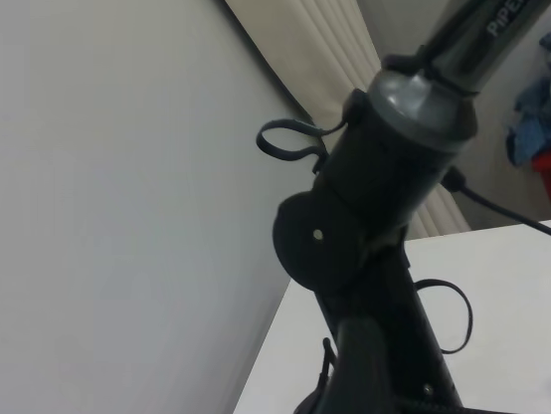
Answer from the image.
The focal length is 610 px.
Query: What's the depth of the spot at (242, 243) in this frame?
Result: ~0.920 m
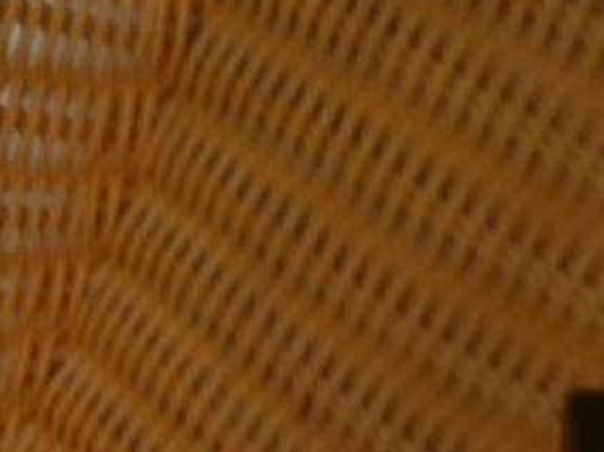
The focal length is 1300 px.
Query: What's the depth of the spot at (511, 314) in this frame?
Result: ~0.266 m
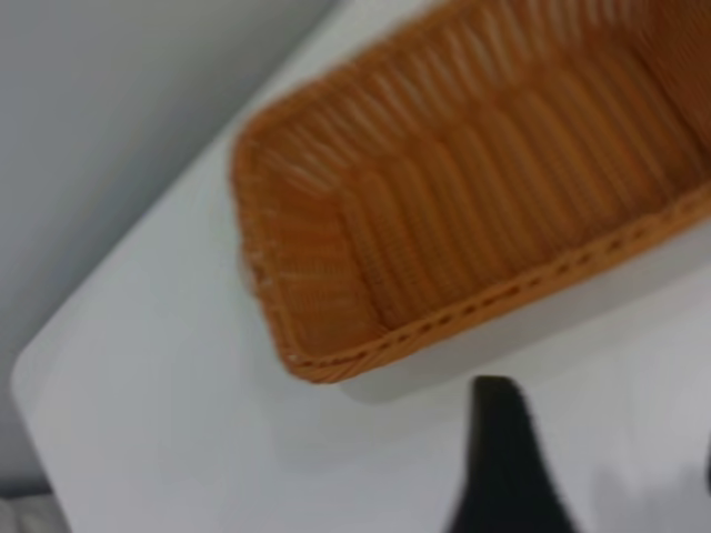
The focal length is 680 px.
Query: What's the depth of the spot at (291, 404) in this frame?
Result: ~0.490 m
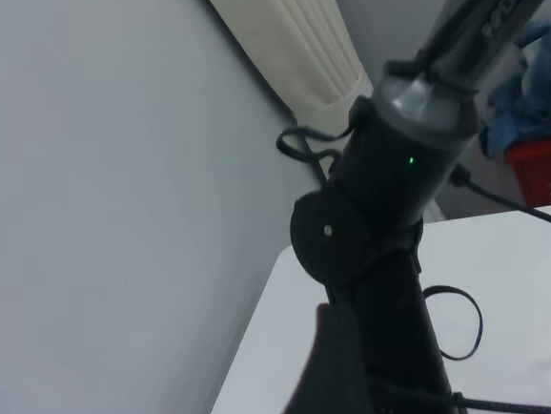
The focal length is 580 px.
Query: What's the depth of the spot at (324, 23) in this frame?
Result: ~1.007 m
